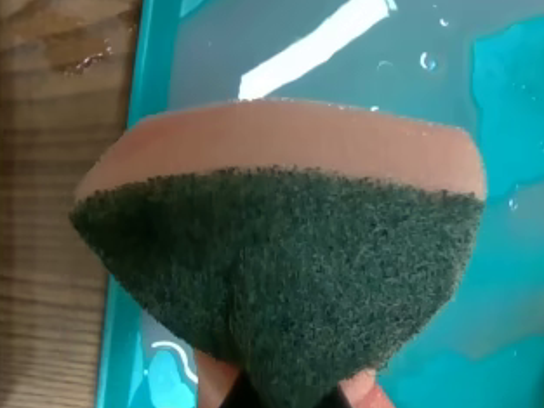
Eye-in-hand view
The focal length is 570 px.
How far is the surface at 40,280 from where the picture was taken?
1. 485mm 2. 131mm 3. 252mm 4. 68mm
3
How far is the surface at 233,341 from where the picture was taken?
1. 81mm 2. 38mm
1
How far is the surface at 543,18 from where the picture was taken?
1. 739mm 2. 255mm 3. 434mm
2
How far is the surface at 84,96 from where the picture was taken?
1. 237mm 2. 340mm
1
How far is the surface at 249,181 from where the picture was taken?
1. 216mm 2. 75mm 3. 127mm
2
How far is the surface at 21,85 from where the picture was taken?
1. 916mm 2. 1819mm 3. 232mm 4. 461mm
3
